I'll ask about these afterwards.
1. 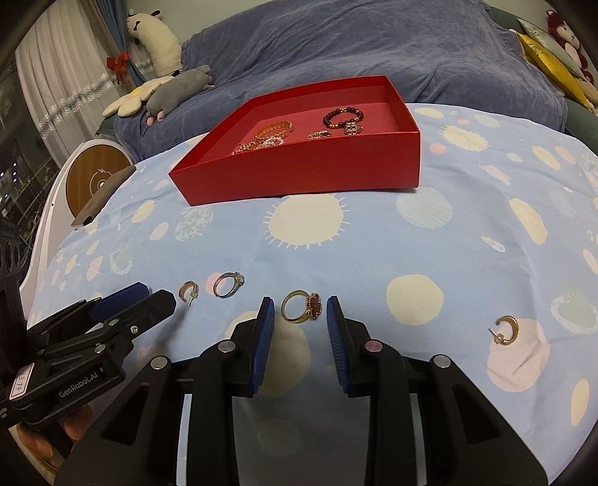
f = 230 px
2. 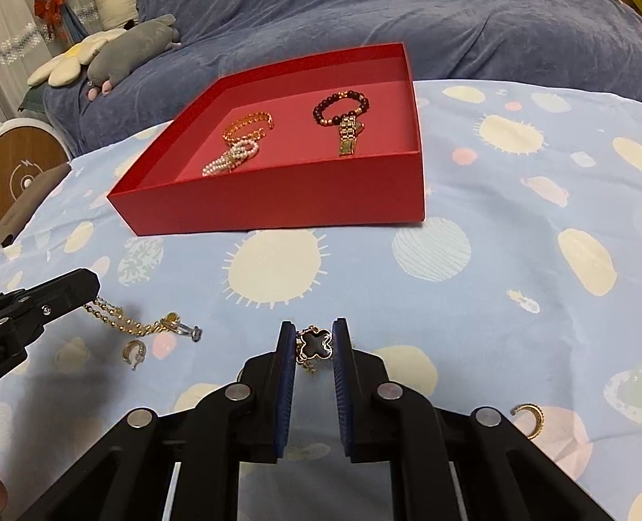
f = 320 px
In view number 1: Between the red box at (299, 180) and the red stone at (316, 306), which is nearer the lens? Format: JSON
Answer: {"answer": "red stone"}
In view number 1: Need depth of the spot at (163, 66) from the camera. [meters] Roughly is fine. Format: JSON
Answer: {"answer_m": 1.17}
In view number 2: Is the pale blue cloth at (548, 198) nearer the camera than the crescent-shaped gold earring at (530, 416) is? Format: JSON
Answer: {"answer": false}
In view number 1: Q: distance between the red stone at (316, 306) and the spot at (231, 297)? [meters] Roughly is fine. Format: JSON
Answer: {"answer_m": 0.06}
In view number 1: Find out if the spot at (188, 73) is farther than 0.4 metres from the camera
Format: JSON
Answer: {"answer": true}
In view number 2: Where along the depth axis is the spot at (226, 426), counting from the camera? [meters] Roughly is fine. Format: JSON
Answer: {"answer_m": 0.07}
